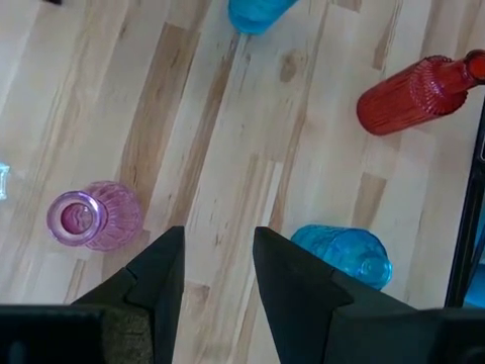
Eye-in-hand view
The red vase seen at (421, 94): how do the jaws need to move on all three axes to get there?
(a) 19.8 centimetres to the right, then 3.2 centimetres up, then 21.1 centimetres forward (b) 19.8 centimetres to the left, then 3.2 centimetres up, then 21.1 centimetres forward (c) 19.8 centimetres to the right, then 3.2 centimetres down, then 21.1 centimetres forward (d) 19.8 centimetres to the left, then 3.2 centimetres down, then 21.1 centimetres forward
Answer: a
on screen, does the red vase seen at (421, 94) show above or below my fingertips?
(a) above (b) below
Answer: a
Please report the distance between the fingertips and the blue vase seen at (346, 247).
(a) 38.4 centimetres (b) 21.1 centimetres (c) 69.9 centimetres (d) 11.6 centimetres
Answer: b
